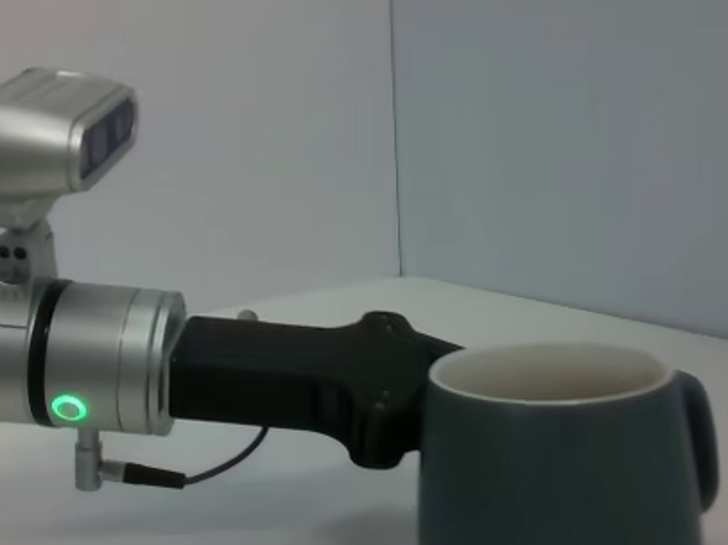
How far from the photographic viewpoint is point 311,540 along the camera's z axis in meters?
0.451

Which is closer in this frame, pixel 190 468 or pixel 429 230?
pixel 190 468

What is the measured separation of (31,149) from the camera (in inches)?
14.81

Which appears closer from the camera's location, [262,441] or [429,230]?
[262,441]

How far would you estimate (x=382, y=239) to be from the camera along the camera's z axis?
105.8 cm

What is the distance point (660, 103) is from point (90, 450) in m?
0.495

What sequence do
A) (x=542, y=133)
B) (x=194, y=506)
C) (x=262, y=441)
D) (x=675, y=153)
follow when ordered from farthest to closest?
(x=542, y=133) → (x=675, y=153) → (x=262, y=441) → (x=194, y=506)

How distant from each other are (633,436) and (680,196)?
18.05 inches

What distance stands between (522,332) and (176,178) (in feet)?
1.099

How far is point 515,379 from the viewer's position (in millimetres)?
395

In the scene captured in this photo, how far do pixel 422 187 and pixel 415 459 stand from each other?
0.517 metres

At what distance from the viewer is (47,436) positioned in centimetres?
61.6

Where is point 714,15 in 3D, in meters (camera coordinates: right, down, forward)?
(0.227, -0.167, 0.722)

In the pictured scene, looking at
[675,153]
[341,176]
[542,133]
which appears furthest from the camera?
[341,176]

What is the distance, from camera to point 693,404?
0.382m

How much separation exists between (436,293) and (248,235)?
0.585 ft

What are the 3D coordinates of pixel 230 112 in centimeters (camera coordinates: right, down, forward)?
(-11.7, -14.1, 95.5)

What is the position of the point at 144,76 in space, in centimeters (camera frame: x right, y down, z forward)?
(-18.4, -16.4, 91.1)

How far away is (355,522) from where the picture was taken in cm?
46.6

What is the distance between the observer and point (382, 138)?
104.1 cm

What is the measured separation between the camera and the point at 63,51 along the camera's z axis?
87.3cm

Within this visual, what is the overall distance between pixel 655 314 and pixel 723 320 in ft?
0.199

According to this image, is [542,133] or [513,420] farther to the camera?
[542,133]
